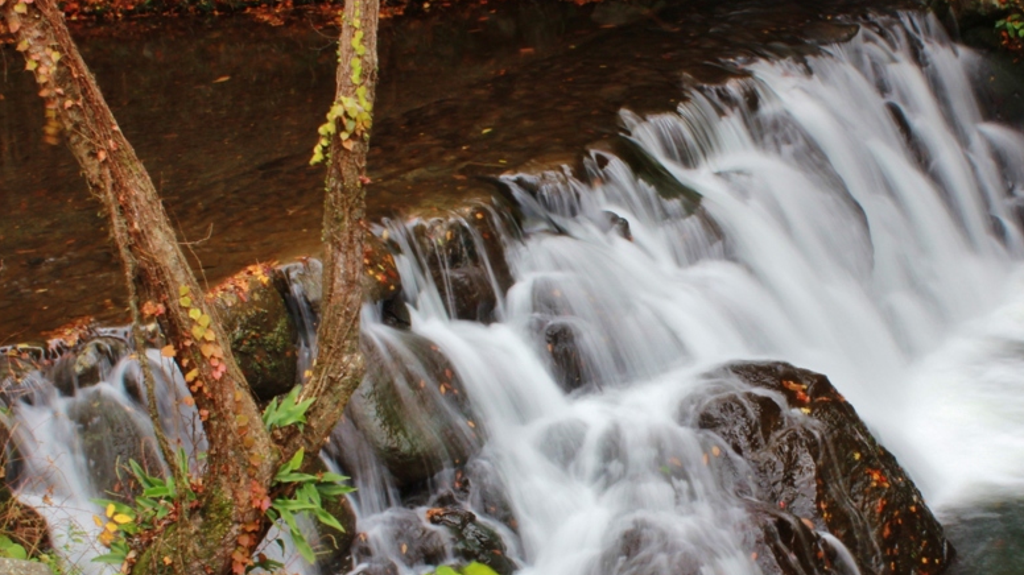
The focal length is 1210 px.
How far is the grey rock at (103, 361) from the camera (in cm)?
620.7
